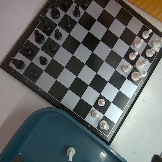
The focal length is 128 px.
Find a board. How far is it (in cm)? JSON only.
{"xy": [81, 58], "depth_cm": 28.5}
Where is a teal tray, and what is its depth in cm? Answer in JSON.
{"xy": [45, 137], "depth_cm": 28.0}
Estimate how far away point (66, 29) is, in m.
0.284
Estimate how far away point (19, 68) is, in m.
0.266
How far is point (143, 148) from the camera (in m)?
0.310
